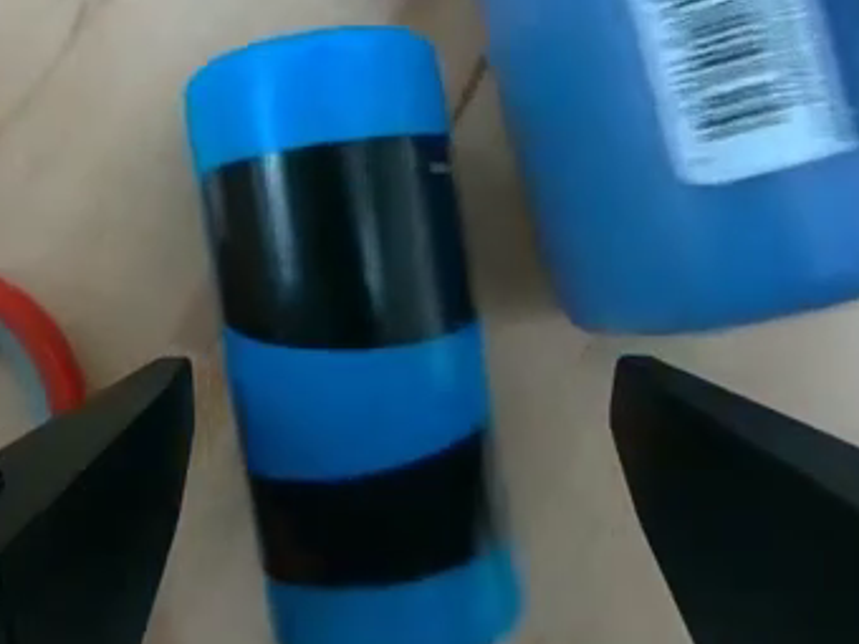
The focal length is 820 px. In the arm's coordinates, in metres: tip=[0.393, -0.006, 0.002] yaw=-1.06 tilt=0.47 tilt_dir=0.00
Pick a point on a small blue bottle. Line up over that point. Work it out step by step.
Small blue bottle: at (696, 59)
Going straight down, the gripper lands at: (411, 388)
Offset right in the picture ≈ 0.022 m
Offset up in the picture ≈ 0.038 m
Picture right, in the arm's axes = (cos(yaw), sin(yaw)) = (cos(-1.06), sin(-1.06)) = (0.489, -0.872)
Picture up, in the arm's axes = (-sin(yaw), cos(yaw)) = (0.872, 0.489)
Move = offset right × picture right + offset up × picture up = 0.022 × (0.489, -0.872) + 0.038 × (0.872, 0.489) = (0.044, -0.001) m
New position = tip + move = (0.393, -0.006) + (0.044, -0.001) = (0.437, -0.007) m
Distance to move = √(0.044² + (-0.001)²) = 0.044 m
Already lined up (within 0.02 m)? 0.044 ≥ 0.02, so no
